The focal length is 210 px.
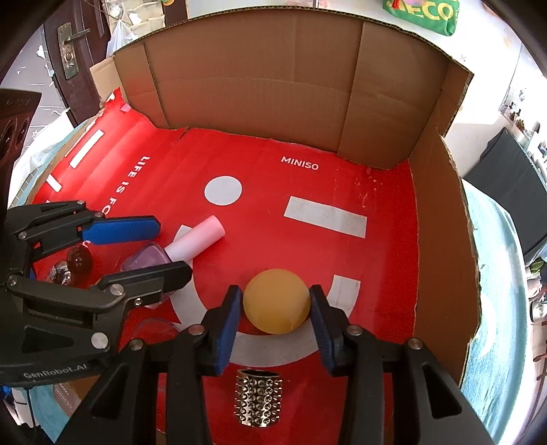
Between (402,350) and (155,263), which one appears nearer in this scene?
(402,350)

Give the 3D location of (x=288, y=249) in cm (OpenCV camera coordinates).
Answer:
(1.0, 0.8, 14.7)

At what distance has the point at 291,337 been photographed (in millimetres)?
117

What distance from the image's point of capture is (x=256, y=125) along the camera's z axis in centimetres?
19.1

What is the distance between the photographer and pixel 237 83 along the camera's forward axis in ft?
0.50

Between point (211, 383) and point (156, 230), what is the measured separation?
11.3 centimetres

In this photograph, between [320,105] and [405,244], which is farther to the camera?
[320,105]

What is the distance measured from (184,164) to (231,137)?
5.8 cm

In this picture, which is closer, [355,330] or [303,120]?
[355,330]

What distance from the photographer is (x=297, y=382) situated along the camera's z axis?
10.3cm

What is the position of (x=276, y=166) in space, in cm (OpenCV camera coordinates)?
(0.2, -6.4, 18.3)

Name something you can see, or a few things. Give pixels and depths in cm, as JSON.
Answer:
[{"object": "yellow ball", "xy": [277, 300], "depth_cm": 10.8}, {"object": "cardboard box", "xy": [437, 239], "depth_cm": 9.3}]

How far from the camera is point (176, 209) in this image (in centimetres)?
16.0

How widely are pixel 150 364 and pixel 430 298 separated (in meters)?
0.13

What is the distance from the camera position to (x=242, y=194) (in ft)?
0.55

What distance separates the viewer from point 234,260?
141mm

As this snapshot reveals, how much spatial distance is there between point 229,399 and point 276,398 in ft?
0.12

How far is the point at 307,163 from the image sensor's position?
18.5 cm
